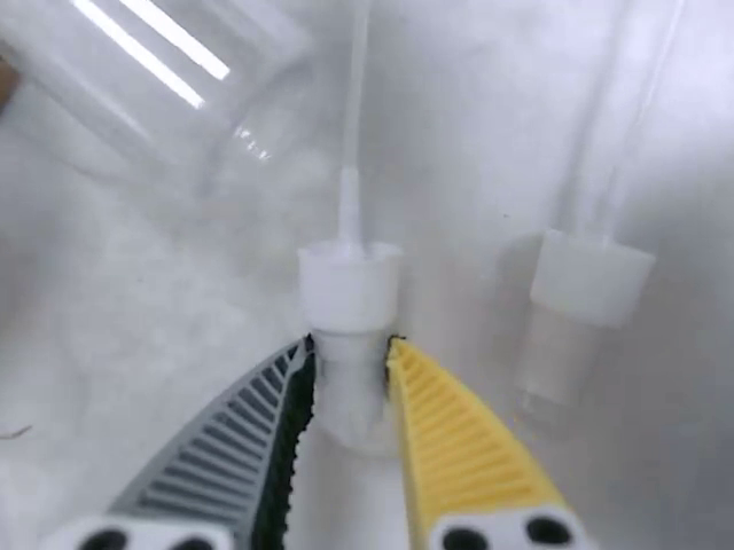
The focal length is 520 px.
The dip tube at (357, 102) sits 5.1 inches from the camera.
Pixel (314, 195) has a depth from the camera of 5.2 inches.
The straight-line distance between the dip tube at (357, 102) and pixel (608, 393) is 3.9 inches.
Looking through the camera, pixel (256, 379) is about 4.3 inches away.
Pixel (26, 331) lies at roughly 5.8 inches from the camera.
From the viewpoint of this photo, pixel (608, 393) is 5.3 inches away.
The estimated depth of pixel (418, 218) from the camera is 5.2 inches.
From where the picture was taken, pixel (187, 189) is about 5.3 inches away.
